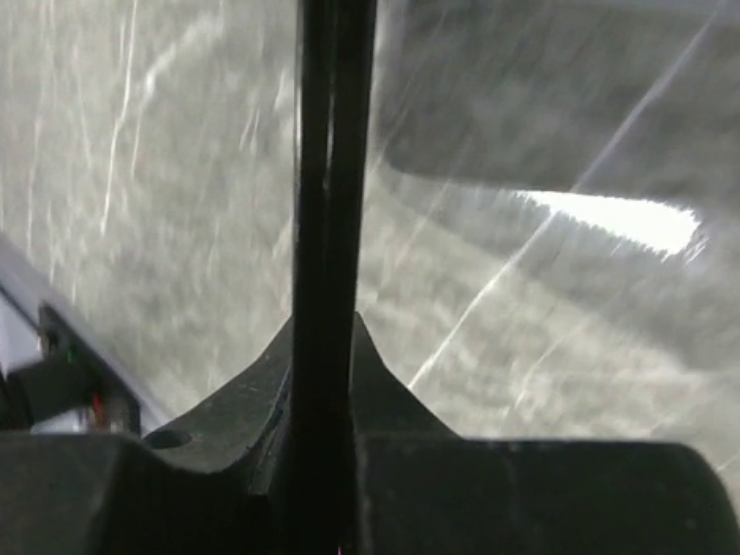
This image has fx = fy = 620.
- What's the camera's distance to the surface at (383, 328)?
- The depth of the surface at (383, 328) is 0.302 m.
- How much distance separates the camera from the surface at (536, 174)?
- The surface at (536, 174) has a depth from the camera of 0.223 m.
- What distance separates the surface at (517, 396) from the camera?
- In this image, the depth of the surface at (517, 396) is roughly 0.257 m.
